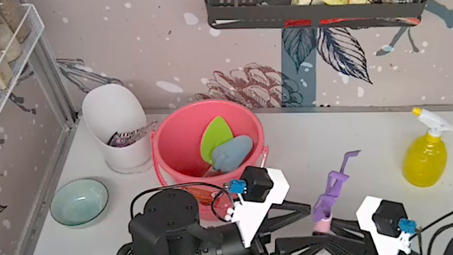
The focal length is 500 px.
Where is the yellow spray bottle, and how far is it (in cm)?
(426, 155), 102.1 cm
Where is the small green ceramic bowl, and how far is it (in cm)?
(73, 201), 102.9 cm
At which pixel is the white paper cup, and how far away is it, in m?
(114, 115), 1.050 m
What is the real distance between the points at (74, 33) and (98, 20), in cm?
6.8
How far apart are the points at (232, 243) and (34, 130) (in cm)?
78.0
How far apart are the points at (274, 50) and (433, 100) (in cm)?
43.1
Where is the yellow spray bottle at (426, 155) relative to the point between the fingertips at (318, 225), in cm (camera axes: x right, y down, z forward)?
25.3, -8.6, 38.4
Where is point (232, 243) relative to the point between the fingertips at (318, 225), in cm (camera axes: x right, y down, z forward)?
-10.4, 1.3, -5.9
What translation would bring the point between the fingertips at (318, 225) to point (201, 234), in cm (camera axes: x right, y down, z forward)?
-13.4, -0.6, -10.2
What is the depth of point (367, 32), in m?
1.15
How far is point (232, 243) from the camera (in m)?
0.58
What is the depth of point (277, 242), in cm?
57.2
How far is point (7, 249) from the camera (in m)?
1.03
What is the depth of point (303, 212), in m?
0.65
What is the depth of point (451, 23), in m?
1.14
